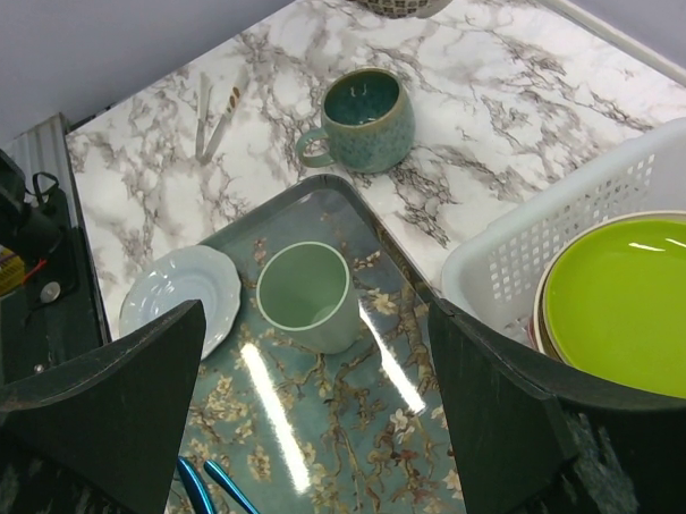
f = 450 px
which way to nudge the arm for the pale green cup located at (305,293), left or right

Left.

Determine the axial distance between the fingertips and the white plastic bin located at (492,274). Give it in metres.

0.140 metres.

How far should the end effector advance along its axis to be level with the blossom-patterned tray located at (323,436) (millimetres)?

49 millimetres.

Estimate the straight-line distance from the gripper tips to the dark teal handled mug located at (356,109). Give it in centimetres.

43.5 centimetres.

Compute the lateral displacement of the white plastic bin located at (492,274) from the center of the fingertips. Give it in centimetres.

Right by 13.9 centimetres.

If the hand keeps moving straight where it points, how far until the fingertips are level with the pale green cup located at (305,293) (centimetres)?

16.0 centimetres.

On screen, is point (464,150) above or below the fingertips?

Above.

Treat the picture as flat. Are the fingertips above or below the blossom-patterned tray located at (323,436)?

Above.

